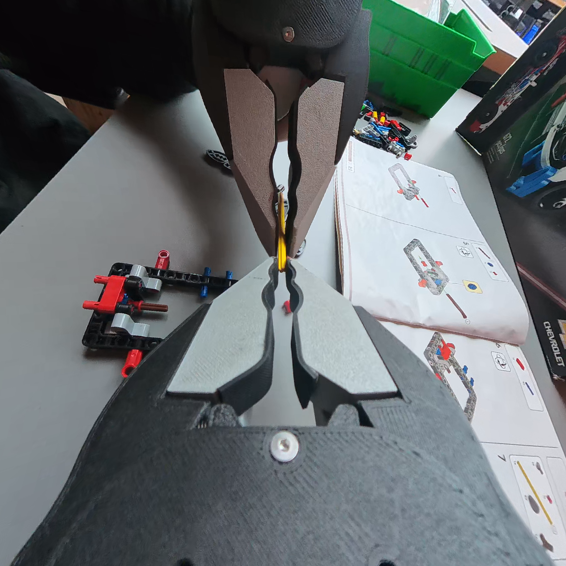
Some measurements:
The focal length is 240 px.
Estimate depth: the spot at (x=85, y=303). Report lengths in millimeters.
About 131 millimeters
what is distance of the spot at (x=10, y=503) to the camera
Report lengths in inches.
About 4 inches
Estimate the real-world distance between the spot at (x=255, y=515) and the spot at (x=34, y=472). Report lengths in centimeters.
About 15 centimeters
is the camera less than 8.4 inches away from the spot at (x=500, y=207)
Nope
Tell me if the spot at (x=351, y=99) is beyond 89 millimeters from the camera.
Yep
